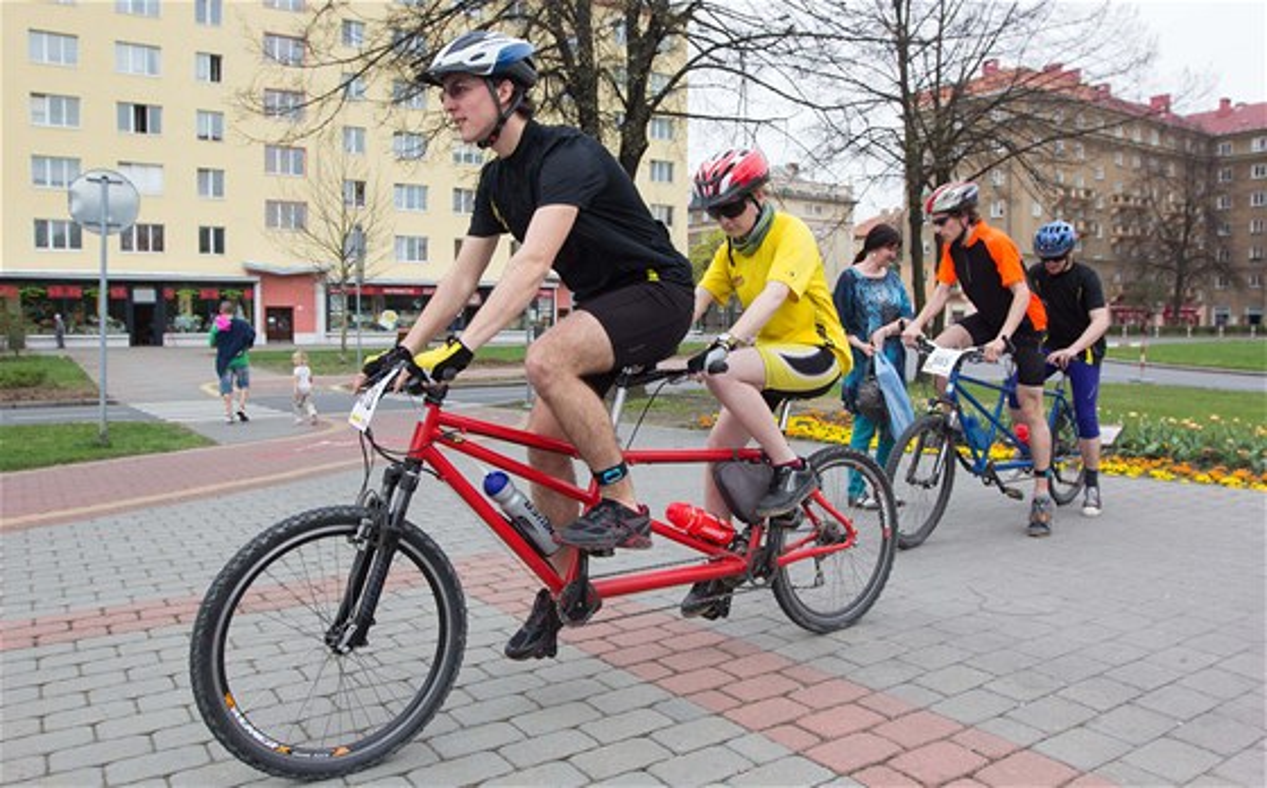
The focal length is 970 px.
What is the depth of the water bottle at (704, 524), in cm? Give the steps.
Edge pixels: (665, 511), (734, 535)
Physical span ≈ 29.4 cm
Span in pixels = √((734 − 665)² + (535 − 511)²) = 73 px
Distance = focal length × physical span / span in pixels = 970 × 29.4 / 73 = 390.7 cm
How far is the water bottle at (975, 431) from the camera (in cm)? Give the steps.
Edge pixels: (961, 415), (985, 449)
Physical span ≈ 27.5 cm
Span in pixels = √((985 − 961)² + (449 − 415)²) = 42 px
Distance = focal length × physical span / span in pixels = 970 × 27.5 / 42 = 635.1 cm
